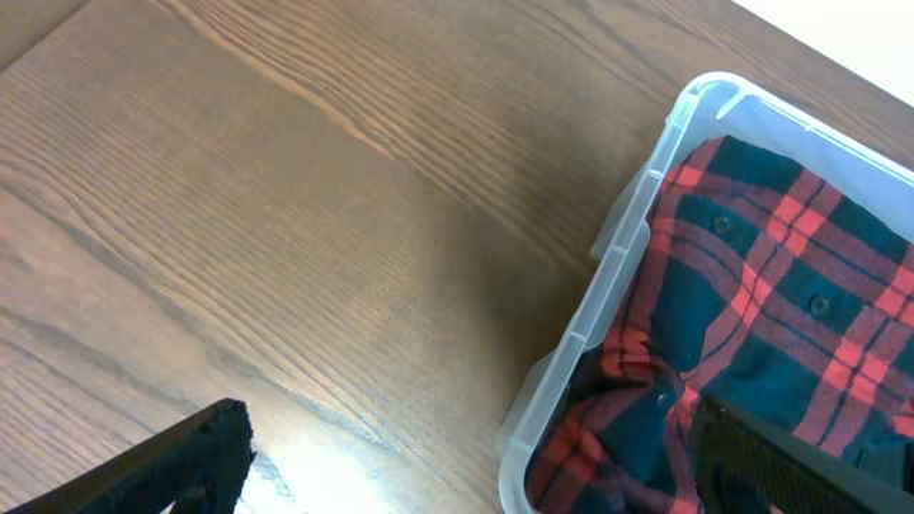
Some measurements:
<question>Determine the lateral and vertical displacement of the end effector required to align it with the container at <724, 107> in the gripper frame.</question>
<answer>6.4in to the right, then 1.2in up</answer>
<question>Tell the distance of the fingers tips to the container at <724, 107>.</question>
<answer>10.9in</answer>
